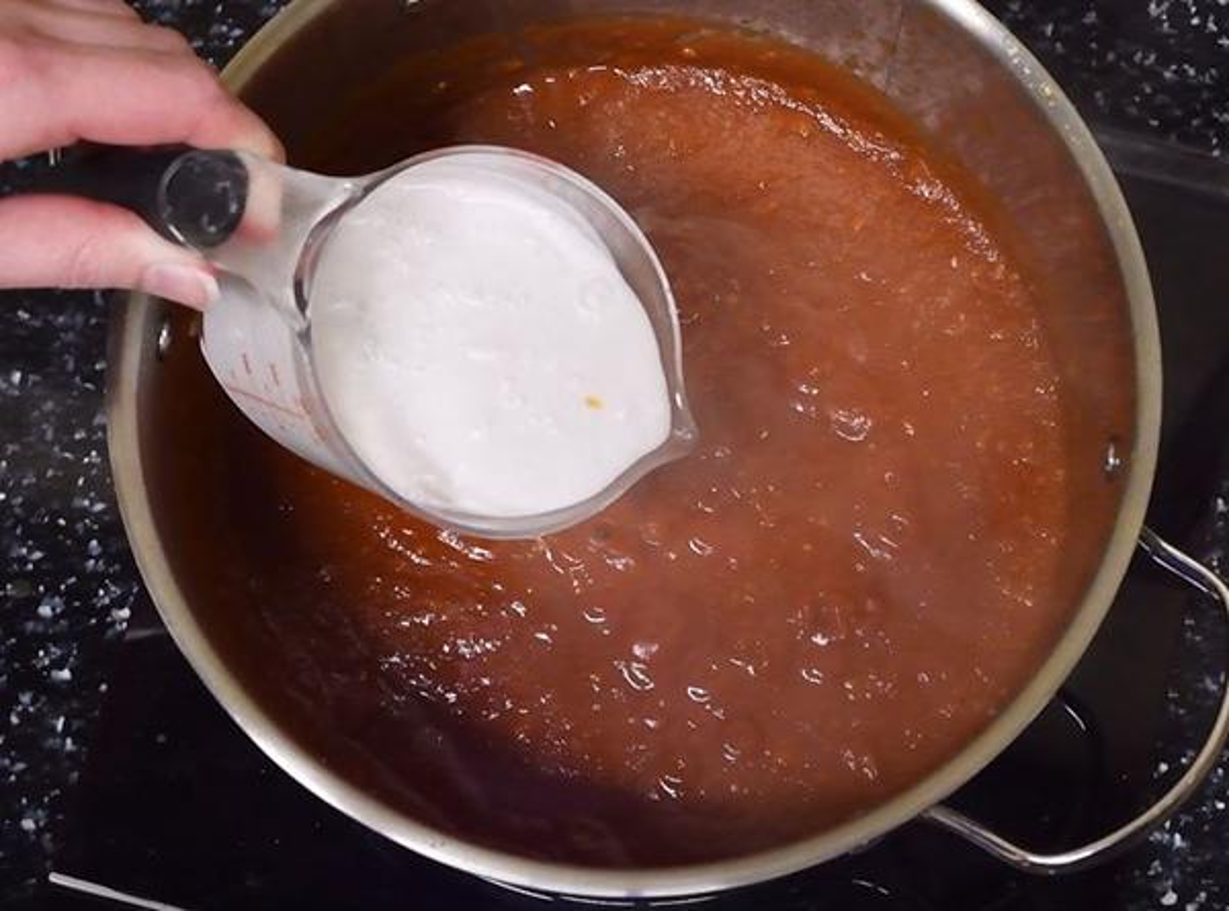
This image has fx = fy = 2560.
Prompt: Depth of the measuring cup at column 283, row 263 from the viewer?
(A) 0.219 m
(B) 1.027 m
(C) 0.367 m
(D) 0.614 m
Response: (D) 0.614 m

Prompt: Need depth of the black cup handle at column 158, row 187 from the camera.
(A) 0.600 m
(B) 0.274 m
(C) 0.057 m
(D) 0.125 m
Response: (A) 0.600 m

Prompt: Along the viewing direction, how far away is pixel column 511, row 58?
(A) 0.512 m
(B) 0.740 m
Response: (B) 0.740 m

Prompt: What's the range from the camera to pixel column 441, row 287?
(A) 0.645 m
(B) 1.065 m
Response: (A) 0.645 m

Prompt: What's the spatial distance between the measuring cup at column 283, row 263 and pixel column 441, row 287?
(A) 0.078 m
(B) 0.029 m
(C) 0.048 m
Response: (C) 0.048 m

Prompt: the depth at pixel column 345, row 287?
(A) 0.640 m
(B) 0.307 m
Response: (A) 0.640 m

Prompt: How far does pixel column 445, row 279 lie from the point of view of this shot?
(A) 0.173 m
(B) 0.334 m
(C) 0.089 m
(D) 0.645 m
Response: (D) 0.645 m

